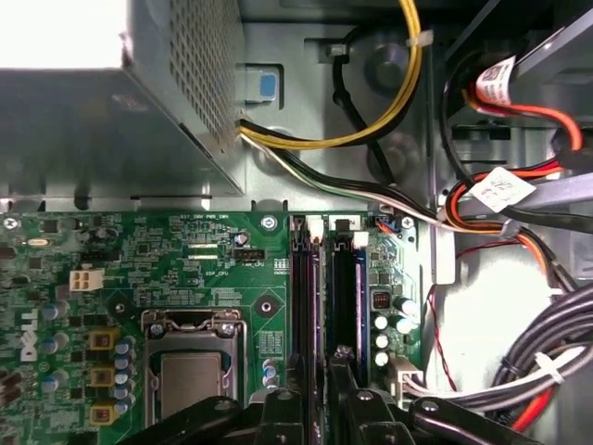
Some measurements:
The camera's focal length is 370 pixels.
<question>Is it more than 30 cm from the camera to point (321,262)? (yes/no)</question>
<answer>no</answer>
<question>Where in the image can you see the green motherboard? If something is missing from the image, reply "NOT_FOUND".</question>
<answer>(140,260)</answer>
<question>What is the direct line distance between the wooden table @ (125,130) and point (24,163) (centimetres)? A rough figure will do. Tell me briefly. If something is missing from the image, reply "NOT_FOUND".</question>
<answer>NOT_FOUND</answer>
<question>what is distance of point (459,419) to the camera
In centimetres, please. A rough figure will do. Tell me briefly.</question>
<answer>Close to 9 cm.</answer>
